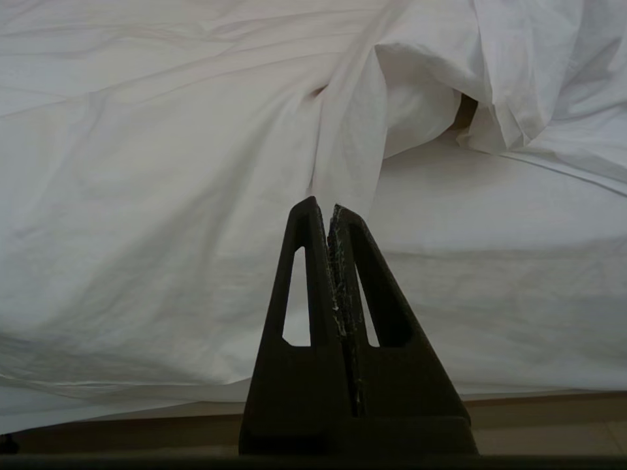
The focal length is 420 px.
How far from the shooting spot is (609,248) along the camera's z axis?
33.6 cm

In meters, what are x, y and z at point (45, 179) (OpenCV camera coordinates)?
(-0.172, -0.036, 0.262)

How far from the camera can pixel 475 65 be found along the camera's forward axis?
0.253 metres

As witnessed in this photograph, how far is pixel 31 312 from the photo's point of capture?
25.5cm

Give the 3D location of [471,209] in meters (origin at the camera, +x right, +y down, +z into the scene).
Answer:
(0.125, -0.020, 0.337)

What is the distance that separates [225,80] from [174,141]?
0.064 m

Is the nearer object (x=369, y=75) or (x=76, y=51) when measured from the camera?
(x=369, y=75)

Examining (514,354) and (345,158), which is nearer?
(345,158)

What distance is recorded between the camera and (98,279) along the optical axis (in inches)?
9.94

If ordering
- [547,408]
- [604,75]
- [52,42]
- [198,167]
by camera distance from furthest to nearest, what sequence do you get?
[547,408] > [52,42] > [604,75] > [198,167]

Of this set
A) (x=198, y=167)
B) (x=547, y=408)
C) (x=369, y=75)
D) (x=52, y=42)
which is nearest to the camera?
(x=369, y=75)

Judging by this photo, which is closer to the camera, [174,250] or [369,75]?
[369,75]

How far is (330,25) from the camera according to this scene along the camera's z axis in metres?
0.369

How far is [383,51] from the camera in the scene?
0.223 meters

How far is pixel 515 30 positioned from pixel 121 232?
0.274 metres

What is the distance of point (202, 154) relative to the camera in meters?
0.260

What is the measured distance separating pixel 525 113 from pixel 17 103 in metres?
0.375

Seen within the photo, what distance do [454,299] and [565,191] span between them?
125 millimetres

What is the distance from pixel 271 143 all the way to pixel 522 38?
0.560 ft

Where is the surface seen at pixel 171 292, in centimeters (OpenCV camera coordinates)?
(-9.2, 3.7, 26.8)

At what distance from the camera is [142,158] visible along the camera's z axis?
26.1 centimetres

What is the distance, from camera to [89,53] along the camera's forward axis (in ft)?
1.243

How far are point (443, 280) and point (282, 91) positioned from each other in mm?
188
